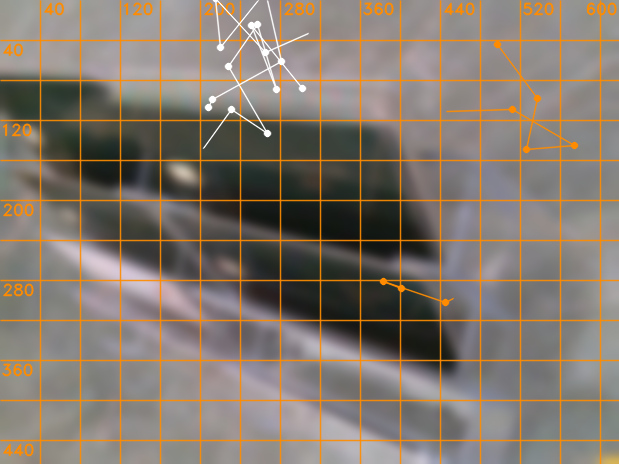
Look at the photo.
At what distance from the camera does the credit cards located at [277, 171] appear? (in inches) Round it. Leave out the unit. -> 5
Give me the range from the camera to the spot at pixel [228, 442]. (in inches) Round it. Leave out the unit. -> 10
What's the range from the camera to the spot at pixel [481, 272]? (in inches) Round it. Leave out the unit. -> 5
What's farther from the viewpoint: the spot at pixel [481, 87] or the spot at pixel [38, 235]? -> spot at pixel [38, 235]
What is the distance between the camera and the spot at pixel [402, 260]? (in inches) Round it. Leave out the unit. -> 5
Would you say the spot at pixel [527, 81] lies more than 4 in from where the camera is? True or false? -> true
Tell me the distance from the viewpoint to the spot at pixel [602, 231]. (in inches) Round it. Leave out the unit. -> 7
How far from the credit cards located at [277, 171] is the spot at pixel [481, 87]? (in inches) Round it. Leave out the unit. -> 5
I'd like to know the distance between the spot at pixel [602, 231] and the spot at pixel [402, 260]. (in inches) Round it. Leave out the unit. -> 4
